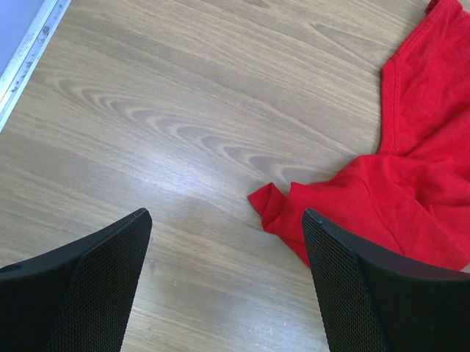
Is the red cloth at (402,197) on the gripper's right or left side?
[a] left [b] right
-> b
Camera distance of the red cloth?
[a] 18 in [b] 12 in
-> b
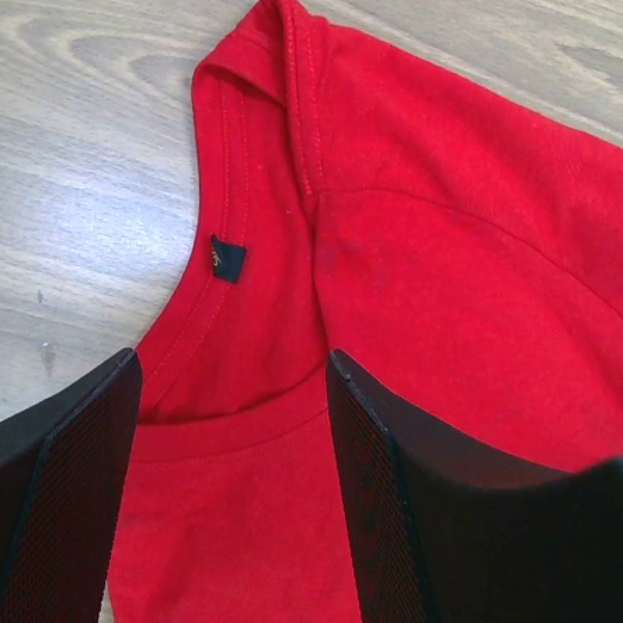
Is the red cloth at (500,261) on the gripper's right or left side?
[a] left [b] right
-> b
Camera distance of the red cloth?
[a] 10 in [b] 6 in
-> a
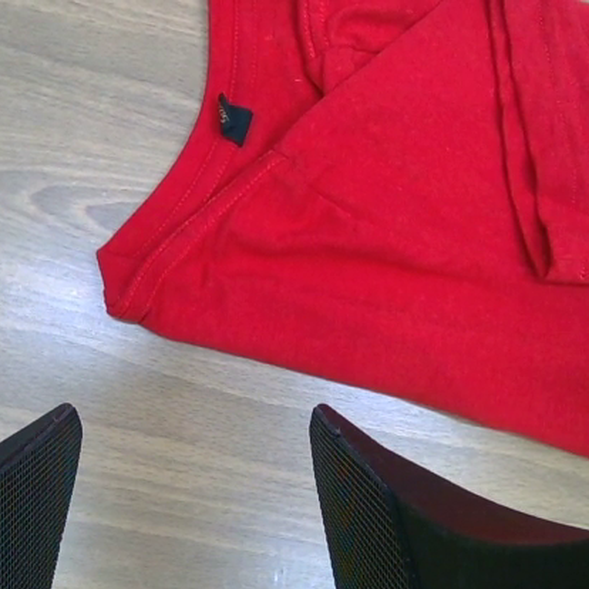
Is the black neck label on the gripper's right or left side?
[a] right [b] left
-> a
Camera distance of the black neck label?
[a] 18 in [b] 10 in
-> b
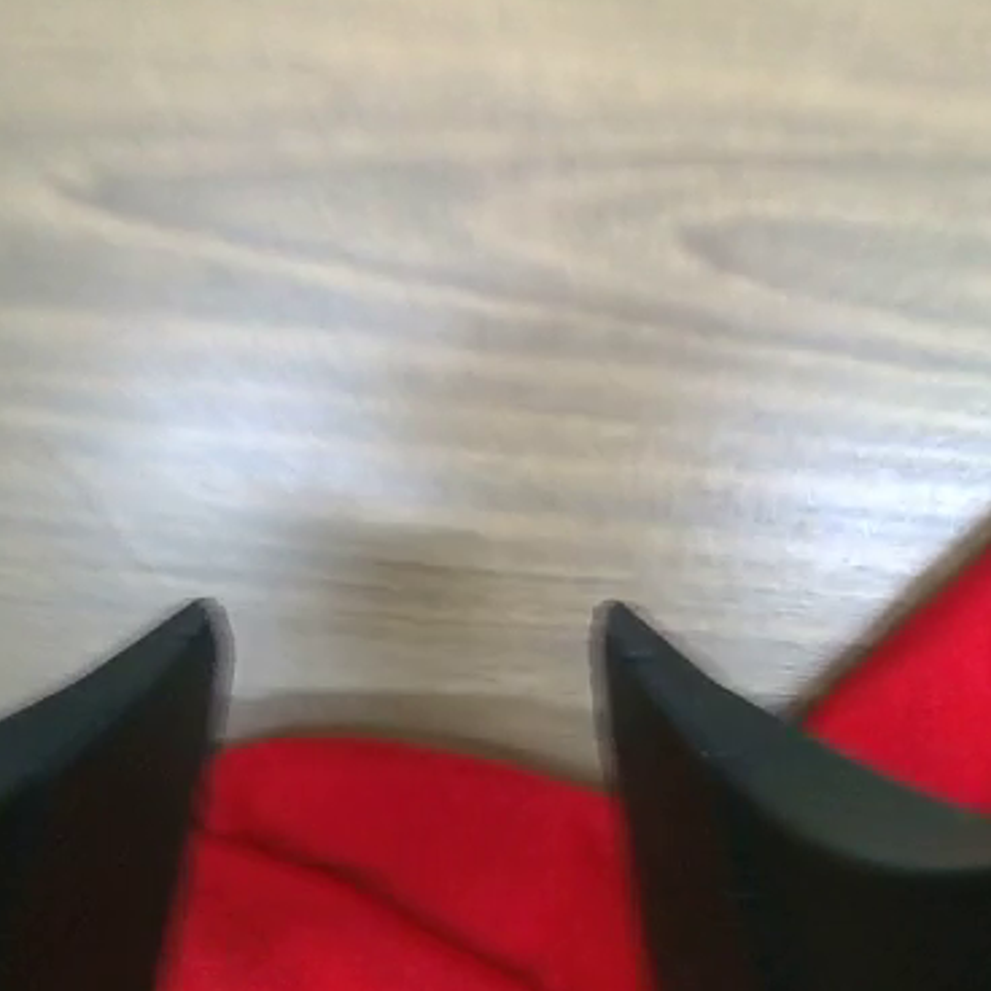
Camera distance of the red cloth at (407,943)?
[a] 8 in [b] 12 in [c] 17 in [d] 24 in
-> a
